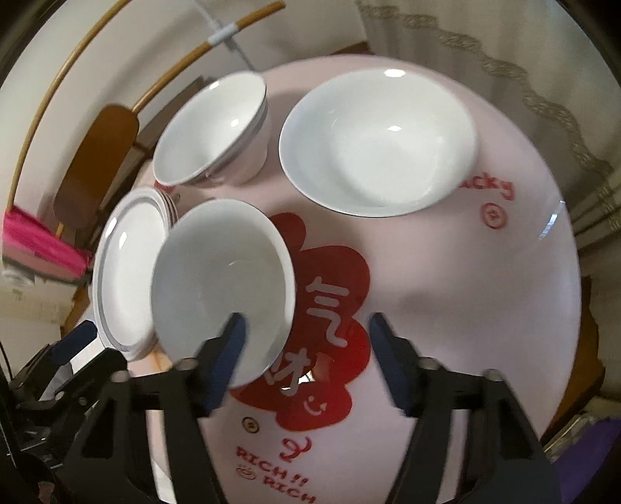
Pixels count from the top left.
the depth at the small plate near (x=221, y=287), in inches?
Somewhere near 7.0 in.
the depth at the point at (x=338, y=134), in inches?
Somewhere near 6.4 in.
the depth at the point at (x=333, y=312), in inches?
Somewhere near 6.8 in.
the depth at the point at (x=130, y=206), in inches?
Somewhere near 9.7 in.
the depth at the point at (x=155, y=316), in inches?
Somewhere near 5.8 in.
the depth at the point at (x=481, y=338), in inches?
Somewhere near 5.1 in.
